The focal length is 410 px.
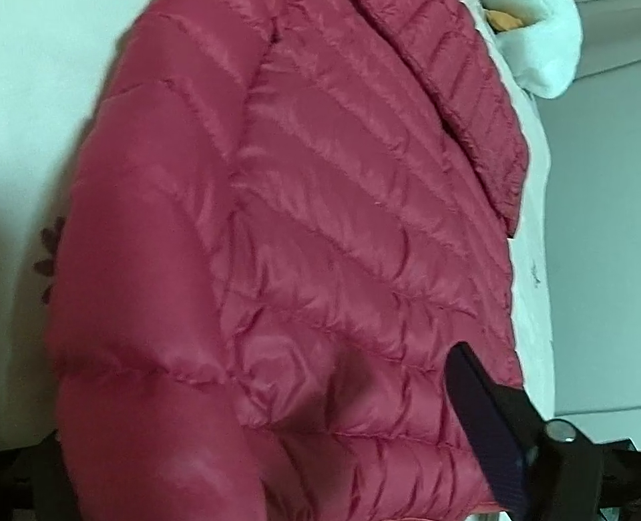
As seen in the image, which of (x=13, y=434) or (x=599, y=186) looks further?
(x=599, y=186)

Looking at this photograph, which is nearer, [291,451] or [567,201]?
[291,451]

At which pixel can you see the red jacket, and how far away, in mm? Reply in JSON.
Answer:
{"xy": [294, 222], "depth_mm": 136}

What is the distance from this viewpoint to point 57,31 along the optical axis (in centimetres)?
9.4

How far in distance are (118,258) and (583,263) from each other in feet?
4.456

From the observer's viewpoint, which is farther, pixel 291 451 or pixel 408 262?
pixel 408 262

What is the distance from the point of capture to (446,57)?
28.5 cm

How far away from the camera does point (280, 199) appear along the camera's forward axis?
132mm

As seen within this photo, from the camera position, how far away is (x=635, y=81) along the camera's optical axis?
46.62 inches

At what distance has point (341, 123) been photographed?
0.569ft

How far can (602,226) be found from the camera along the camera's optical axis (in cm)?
111.6

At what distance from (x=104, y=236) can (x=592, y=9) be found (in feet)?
5.823

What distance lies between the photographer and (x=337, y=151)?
0.165 meters

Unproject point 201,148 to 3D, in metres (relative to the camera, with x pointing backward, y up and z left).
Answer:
(-0.098, 0.028, 0.030)

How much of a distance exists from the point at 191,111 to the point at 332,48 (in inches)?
4.48

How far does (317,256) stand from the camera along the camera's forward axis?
0.138 metres

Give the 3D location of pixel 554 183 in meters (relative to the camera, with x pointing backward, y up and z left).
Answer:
(-1.292, 0.269, -0.842)

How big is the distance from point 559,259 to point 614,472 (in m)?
1.318
